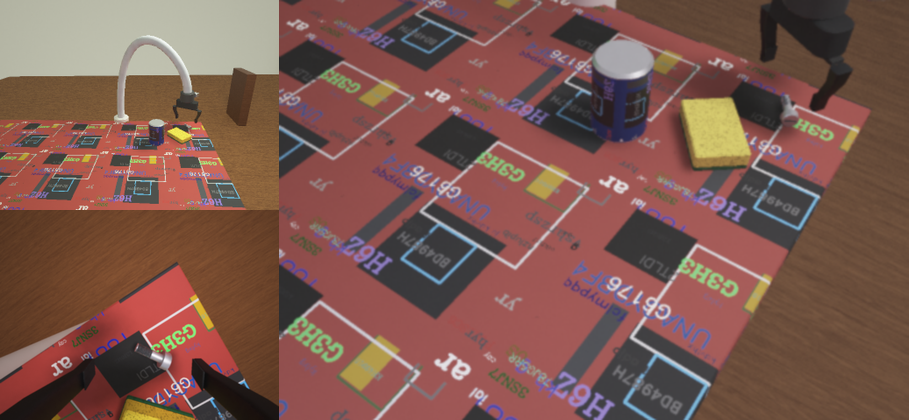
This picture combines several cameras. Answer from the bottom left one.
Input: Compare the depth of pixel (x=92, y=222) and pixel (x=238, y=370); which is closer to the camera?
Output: Pixel (x=238, y=370).
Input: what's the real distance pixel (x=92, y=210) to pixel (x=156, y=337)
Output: 39.3 inches.
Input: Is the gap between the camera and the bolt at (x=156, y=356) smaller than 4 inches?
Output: No.
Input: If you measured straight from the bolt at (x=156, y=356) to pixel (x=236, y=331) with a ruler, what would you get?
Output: 40.1 inches.
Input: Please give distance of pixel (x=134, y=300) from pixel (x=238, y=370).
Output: 7.1 inches.
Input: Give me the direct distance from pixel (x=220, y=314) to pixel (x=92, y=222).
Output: 43.2 inches.
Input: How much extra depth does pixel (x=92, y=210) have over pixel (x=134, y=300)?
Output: 24.4 inches.
